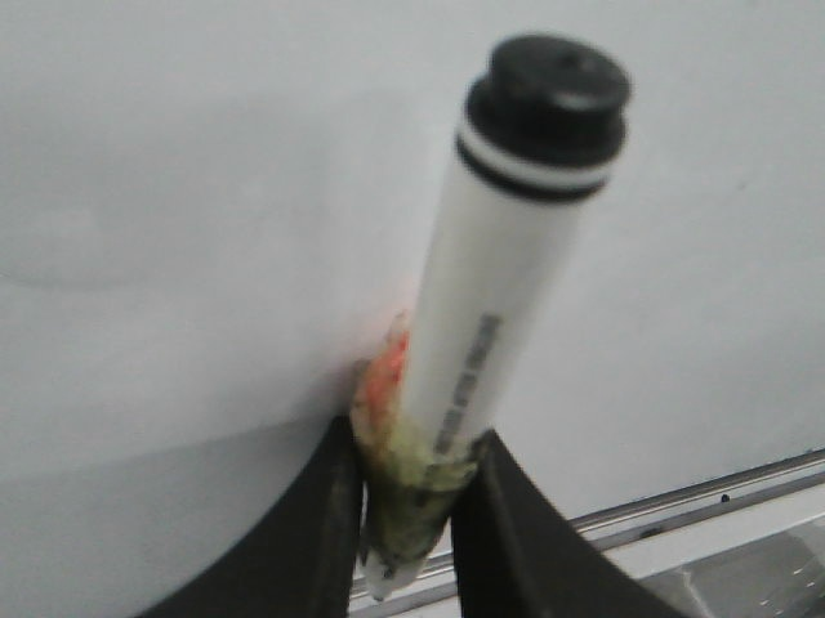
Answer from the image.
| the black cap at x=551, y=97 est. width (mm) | 13 |
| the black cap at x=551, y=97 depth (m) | 0.05 |
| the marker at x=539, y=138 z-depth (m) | 0.05 |
